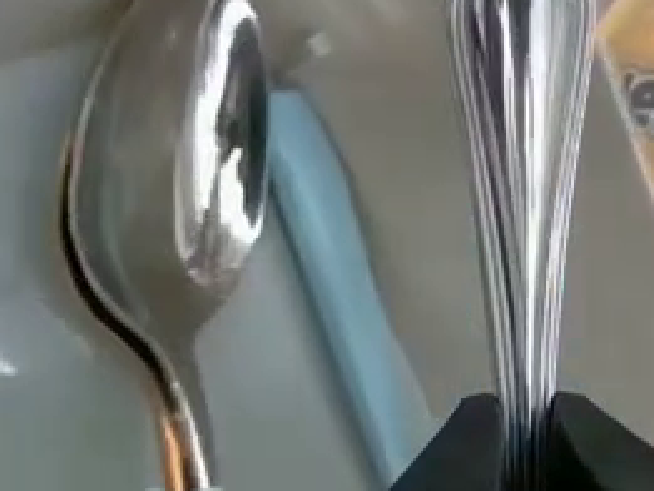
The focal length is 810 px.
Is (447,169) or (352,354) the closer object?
(447,169)

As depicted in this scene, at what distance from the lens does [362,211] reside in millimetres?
187

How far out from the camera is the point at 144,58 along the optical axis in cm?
14.3

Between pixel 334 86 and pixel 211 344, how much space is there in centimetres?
5.9

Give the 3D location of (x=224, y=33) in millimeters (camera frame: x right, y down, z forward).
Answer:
(-17, -36, 150)

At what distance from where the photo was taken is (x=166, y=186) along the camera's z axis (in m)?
0.143

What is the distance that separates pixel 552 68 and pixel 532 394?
0.045 m

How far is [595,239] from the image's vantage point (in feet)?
0.487

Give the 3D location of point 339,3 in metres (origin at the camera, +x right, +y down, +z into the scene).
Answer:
(0.003, -0.045, 0.158)

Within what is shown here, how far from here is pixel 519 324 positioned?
0.105 m

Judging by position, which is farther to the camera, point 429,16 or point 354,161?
point 354,161

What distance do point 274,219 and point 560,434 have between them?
0.345 feet

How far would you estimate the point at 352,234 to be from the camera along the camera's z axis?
186 millimetres

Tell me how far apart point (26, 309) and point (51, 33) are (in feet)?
0.162

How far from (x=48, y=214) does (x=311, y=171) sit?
0.172 ft

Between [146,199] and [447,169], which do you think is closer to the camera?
[146,199]

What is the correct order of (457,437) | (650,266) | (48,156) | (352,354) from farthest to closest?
(352,354), (48,156), (650,266), (457,437)

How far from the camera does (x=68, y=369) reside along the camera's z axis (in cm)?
15.9

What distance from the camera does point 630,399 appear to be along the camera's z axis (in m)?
0.151

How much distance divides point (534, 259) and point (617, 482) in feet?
0.128

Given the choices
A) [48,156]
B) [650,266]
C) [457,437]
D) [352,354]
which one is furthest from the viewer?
[352,354]

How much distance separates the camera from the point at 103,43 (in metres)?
0.166

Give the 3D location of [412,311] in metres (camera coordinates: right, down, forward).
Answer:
(0.020, 0.015, 0.187)
